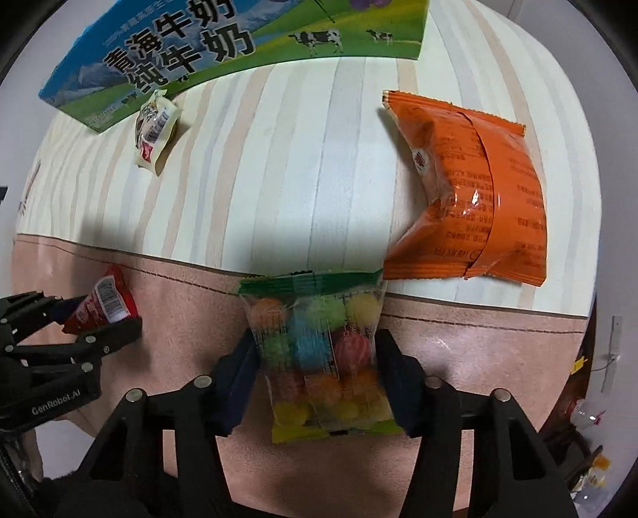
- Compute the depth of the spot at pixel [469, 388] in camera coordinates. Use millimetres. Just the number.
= 107
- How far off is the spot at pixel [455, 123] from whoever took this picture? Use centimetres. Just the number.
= 7.8
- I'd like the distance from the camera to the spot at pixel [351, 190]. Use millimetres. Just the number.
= 111
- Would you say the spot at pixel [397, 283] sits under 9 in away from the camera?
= yes
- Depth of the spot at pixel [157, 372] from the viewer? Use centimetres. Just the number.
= 13.3
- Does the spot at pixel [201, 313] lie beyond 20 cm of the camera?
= no
